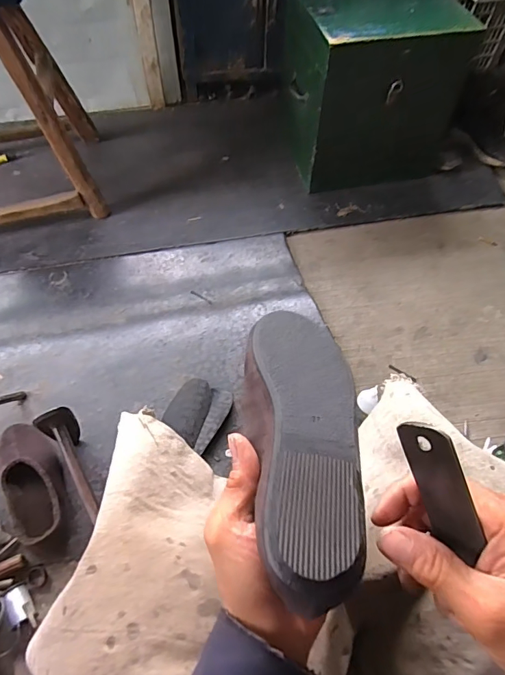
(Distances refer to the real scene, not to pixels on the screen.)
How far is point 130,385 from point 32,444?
0.607 ft

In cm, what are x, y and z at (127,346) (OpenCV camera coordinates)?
(-24.7, 1.6, 88.0)

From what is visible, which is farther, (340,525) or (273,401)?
(273,401)

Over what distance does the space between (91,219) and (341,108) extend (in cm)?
60.9

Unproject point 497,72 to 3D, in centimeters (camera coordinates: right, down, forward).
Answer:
(68.0, -73.7, 119.0)

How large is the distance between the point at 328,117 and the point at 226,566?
90.0 centimetres

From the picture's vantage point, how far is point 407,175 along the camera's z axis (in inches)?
42.97

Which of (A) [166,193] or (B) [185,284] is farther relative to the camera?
(A) [166,193]

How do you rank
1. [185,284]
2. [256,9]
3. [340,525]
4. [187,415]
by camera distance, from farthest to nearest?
1. [256,9]
2. [185,284]
3. [187,415]
4. [340,525]

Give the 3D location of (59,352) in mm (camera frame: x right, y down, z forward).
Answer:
(-372, 28, 861)

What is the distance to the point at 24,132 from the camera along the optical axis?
113.1 centimetres

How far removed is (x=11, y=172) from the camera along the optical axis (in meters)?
1.084

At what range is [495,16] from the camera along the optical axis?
1.120 m

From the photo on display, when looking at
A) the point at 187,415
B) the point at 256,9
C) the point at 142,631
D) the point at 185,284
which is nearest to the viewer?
the point at 142,631

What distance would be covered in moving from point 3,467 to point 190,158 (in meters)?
0.838

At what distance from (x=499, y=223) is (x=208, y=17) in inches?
34.57

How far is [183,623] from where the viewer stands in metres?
0.313

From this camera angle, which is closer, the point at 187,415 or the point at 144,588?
the point at 144,588

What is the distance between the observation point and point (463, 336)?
929 mm

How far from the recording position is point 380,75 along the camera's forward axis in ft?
2.807

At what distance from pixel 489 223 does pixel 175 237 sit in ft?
2.488

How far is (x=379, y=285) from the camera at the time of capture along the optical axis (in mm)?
992

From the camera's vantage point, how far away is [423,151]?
40.76 inches
